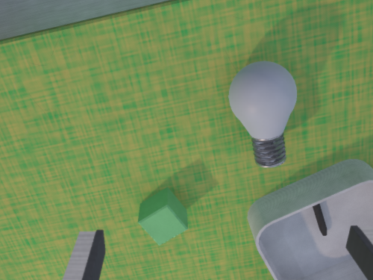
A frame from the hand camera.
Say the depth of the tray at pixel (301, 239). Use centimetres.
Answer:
36.4 centimetres.
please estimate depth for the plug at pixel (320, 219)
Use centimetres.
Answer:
34.6 centimetres.
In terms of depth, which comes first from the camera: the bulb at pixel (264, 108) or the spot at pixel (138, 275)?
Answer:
The bulb at pixel (264, 108).
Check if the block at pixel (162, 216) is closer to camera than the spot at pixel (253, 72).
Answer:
No.
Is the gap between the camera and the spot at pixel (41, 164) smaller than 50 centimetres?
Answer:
Yes.
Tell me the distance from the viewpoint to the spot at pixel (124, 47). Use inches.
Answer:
11.2 inches.
